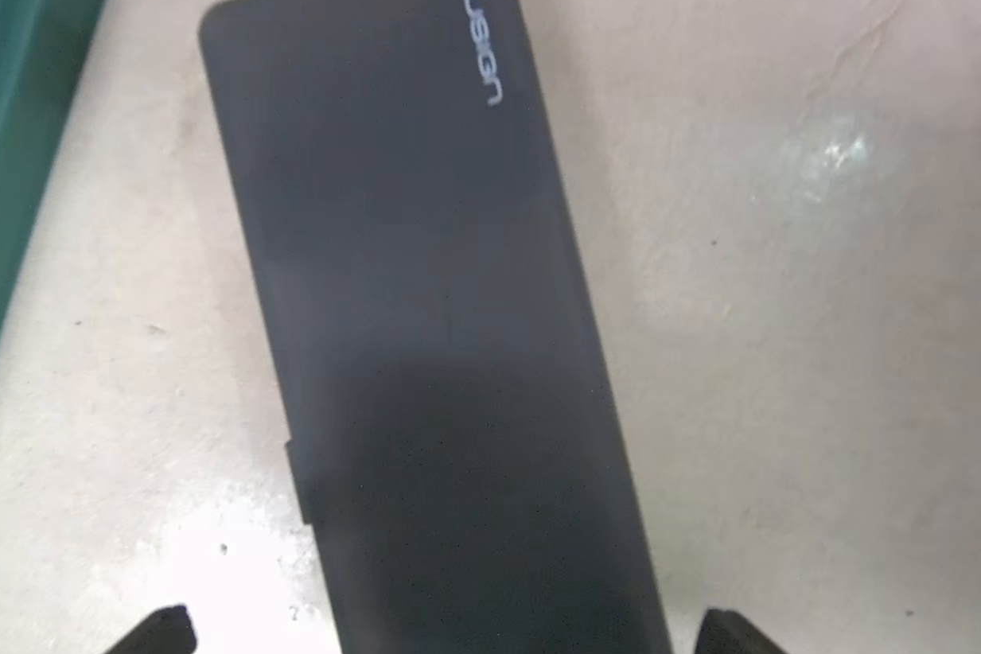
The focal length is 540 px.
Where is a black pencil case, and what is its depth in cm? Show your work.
Location: (434, 363)
Endpoints: (287, 443), (606, 368)
Size in pixels = sqrt((606 - 287)^2 + (443 - 368)^2) = 328 px
Physical size ≈ 7.1 cm
Depth = focal length * physical size / size in pixels = 540 * 7.1 / 328 = 11.7 cm
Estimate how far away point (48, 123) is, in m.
0.137
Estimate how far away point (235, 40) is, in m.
0.116
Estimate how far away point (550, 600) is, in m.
0.116
